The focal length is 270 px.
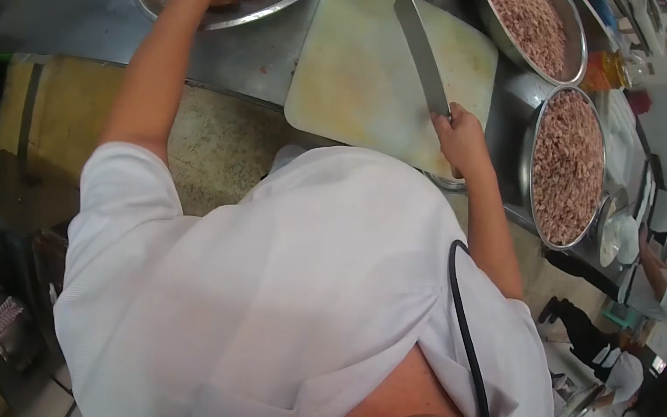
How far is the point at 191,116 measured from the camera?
3.892 feet

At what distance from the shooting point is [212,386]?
101 millimetres

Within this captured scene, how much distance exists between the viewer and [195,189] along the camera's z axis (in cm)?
131.4

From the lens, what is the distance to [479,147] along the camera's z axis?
347 mm

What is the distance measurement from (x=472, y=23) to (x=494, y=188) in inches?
14.78

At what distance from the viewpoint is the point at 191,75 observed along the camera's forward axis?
0.429 metres

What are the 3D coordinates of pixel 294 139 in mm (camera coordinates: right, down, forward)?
(-195, -349, 1330)

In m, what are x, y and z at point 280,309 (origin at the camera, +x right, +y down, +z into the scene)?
(-0.030, 0.058, 0.144)

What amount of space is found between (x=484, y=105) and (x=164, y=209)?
57.9 cm

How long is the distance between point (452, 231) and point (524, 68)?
1.725 feet

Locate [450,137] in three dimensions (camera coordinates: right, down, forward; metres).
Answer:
(0.175, -0.104, 0.364)

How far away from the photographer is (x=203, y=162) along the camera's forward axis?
1271 mm

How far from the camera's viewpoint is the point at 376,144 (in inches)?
17.98

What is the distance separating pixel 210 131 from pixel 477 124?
1226 millimetres

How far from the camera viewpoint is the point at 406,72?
1.432 feet

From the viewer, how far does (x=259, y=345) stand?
0.124 meters
